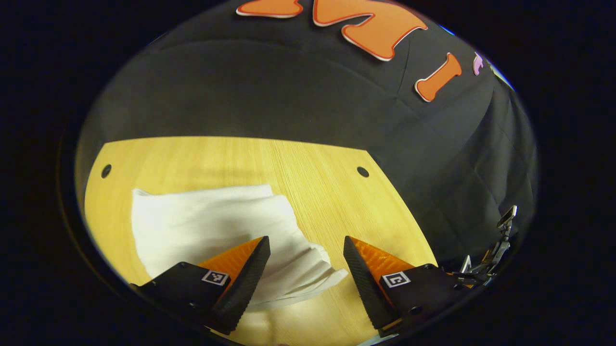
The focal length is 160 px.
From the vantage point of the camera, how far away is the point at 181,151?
302 mm

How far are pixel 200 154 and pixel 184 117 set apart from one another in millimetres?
128

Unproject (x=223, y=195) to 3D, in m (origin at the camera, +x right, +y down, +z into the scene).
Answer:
(-0.170, 0.046, 0.278)

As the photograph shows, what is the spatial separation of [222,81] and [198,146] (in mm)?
219

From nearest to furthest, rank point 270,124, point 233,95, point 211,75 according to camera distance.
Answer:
point 211,75, point 233,95, point 270,124

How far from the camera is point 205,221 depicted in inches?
8.78

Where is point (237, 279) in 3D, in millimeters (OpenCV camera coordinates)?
(-44, 74, 68)

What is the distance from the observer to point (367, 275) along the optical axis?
7.7cm

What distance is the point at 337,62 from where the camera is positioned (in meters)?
0.20

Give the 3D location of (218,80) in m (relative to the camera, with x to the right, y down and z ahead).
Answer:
(-0.162, -0.197, 0.193)

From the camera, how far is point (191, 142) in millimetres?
317

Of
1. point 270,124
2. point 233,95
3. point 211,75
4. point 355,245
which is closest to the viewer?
point 355,245

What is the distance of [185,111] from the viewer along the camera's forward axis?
226mm

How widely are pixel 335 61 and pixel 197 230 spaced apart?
420 mm

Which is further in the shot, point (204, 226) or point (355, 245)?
point (204, 226)

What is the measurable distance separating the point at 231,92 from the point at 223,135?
0.14 m

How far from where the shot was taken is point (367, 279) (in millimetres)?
73

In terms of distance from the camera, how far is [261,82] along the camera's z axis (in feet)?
0.74

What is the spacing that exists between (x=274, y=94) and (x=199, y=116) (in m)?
0.18

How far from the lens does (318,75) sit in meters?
0.23

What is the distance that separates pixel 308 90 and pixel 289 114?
7.9 centimetres

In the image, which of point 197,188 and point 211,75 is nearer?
point 211,75

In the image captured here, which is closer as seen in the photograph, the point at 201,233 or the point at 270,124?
the point at 201,233
